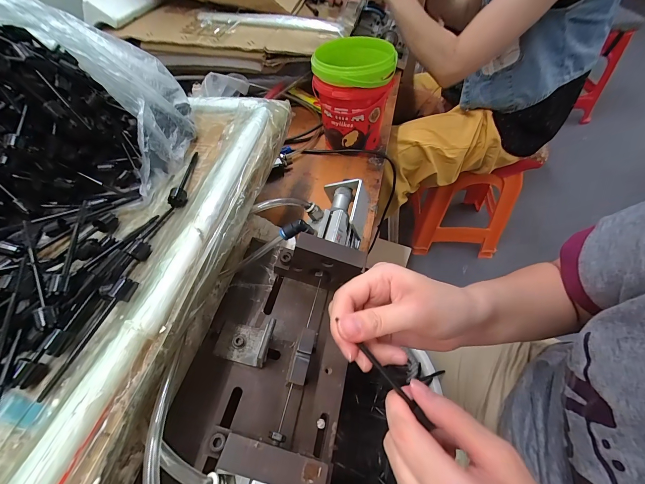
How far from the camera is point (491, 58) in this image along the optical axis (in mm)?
654

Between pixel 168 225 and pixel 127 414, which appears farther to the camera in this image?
pixel 168 225

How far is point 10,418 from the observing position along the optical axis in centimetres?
17.9

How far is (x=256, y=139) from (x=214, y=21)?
1.653ft

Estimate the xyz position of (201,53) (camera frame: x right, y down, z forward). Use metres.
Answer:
(-0.268, -0.415, 0.623)

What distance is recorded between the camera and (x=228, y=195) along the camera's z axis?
0.906 ft

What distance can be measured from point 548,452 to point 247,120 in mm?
481

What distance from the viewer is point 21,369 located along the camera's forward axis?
18.6cm

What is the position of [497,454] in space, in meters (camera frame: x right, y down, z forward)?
(0.095, 0.116, 0.153)

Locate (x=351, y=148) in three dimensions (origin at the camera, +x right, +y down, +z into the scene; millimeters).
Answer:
(55, -176, 531)

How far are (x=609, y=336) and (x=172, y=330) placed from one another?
0.338 m

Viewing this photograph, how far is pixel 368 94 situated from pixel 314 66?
9.5 centimetres

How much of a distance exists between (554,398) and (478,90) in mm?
700

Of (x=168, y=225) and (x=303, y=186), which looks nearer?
(x=168, y=225)

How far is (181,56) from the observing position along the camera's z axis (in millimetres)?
643

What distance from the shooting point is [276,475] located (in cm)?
18.1

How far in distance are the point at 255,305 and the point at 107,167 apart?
0.707 feet

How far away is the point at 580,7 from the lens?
1.825ft

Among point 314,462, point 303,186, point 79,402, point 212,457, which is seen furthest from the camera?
point 303,186

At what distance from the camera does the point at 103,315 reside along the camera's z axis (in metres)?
0.216

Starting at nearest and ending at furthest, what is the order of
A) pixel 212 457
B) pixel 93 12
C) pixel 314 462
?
1. pixel 314 462
2. pixel 212 457
3. pixel 93 12

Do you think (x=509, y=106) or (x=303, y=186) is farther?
(x=509, y=106)

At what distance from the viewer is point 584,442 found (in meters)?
0.212
